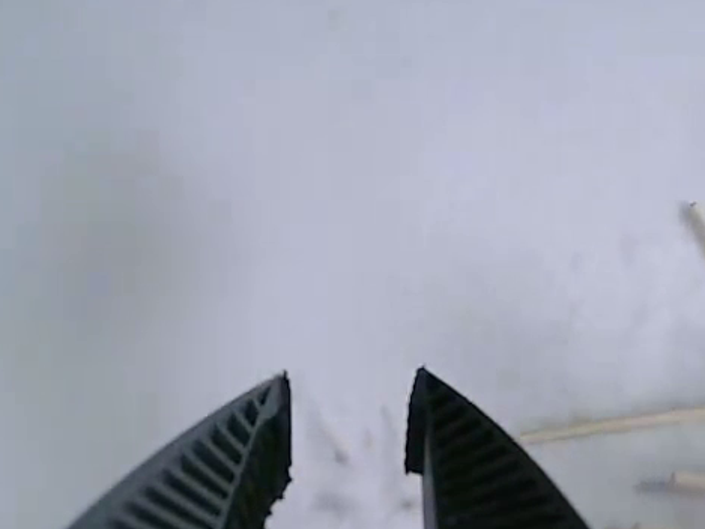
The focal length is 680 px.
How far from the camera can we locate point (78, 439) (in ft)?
1.13

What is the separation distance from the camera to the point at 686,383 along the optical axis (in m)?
0.31

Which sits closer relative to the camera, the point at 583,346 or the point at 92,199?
the point at 583,346

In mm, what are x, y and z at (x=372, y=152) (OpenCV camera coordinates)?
(10, -60, 362)

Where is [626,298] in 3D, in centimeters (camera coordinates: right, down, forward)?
(12.7, 1.6, 32.1)

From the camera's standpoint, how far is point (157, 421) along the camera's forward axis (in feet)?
1.12

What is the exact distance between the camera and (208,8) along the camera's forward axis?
40.5 centimetres

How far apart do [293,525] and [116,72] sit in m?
0.28

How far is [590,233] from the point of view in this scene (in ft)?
1.09

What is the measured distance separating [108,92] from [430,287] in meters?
0.22

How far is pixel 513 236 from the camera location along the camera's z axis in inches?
13.29

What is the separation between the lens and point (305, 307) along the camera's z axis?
1.130ft

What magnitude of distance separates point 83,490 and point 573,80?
0.33 metres

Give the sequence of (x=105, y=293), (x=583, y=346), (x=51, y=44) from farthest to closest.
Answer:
1. (x=51, y=44)
2. (x=105, y=293)
3. (x=583, y=346)

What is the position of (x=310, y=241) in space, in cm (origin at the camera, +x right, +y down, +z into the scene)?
(-2.2, -1.2, 35.4)

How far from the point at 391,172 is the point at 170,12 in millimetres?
173

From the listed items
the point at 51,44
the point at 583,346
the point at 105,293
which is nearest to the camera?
the point at 583,346

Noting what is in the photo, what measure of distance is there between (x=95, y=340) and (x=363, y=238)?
0.15 meters

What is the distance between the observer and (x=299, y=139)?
0.37 metres

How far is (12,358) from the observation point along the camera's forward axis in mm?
363

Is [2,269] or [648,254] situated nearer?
[648,254]

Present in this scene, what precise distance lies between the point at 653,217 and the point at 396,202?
123 millimetres
